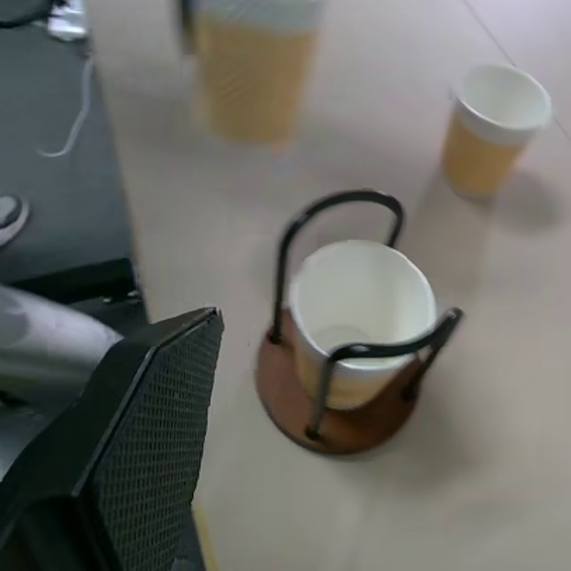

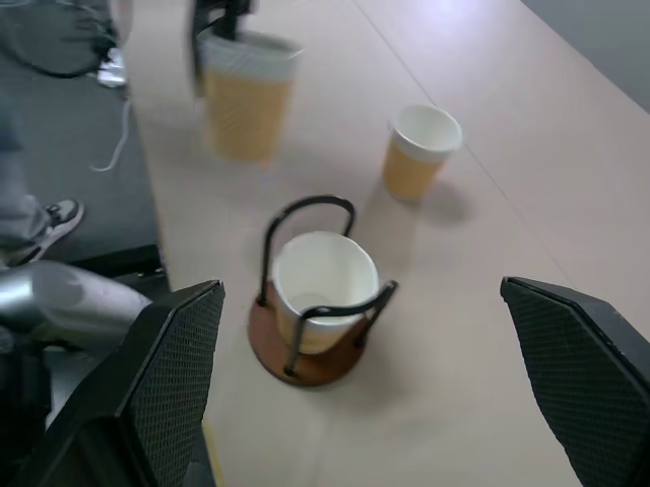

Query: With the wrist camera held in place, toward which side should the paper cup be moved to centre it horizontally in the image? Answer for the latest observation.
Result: left
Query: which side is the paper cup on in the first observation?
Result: right
